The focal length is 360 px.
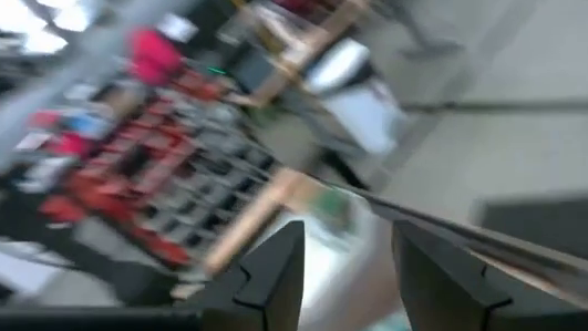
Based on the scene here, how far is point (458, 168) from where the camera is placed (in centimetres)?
174.9

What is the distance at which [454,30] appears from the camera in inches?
115.92

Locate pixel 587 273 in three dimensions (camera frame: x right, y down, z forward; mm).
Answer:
(246, 91, 282)

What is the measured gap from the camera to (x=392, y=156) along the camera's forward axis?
7.355ft

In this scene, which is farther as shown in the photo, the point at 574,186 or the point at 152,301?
the point at 574,186

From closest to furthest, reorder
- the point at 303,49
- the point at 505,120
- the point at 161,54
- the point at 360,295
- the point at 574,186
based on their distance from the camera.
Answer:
the point at 360,295, the point at 574,186, the point at 505,120, the point at 161,54, the point at 303,49

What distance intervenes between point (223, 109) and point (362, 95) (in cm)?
86.9

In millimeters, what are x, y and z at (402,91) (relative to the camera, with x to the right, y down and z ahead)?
(871, -592, 2828)

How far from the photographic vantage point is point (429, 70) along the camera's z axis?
9.051ft

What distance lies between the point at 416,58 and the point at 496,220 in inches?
102.65

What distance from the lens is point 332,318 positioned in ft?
1.462

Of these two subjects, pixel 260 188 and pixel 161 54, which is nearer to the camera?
pixel 161 54

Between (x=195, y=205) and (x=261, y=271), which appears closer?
(x=261, y=271)

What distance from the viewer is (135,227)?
2269mm

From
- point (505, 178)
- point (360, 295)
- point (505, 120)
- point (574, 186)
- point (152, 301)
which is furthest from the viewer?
point (505, 120)

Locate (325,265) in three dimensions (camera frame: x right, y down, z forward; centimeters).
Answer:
(4.8, 15.2, 54.2)

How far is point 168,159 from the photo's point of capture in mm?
2231

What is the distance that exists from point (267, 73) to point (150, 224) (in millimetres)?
1190

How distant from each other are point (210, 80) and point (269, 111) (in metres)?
2.012

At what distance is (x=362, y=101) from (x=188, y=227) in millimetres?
1338

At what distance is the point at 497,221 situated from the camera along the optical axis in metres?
0.799

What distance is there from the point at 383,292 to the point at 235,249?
1.321ft

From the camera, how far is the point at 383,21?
13.936ft
